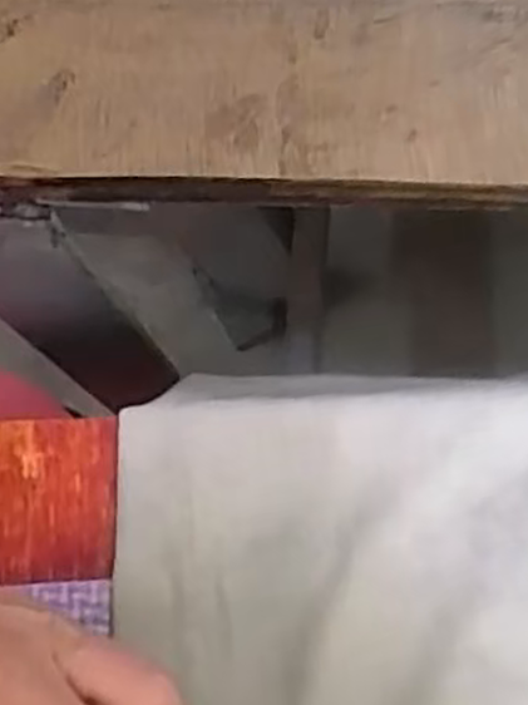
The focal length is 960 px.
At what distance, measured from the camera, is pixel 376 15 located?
0.248 meters

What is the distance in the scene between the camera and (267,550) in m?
0.242

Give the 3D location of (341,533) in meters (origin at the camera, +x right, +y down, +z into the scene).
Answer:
(0.019, 0.043, 0.240)

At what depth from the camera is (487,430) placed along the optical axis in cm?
24.4

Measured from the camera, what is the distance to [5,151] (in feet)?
0.828

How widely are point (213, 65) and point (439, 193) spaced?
0.229ft

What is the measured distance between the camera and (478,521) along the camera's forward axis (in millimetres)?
236

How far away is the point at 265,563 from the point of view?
0.240 m

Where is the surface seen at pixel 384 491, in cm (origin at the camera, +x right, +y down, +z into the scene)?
(3.0, 3.4, 24.2)

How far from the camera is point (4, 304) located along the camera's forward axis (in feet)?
1.154

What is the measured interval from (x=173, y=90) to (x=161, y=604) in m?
0.127

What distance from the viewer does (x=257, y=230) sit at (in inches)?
32.81

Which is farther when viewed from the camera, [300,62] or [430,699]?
[300,62]

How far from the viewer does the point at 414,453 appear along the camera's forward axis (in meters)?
0.244

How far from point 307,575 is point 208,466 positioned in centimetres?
3.8

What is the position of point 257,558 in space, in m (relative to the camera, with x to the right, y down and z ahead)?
(-0.001, 0.049, 0.241)

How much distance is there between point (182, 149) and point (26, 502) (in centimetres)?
9.9

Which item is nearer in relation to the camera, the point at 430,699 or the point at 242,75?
the point at 430,699

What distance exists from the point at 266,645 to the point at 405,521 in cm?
4.2

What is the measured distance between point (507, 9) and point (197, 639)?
176mm
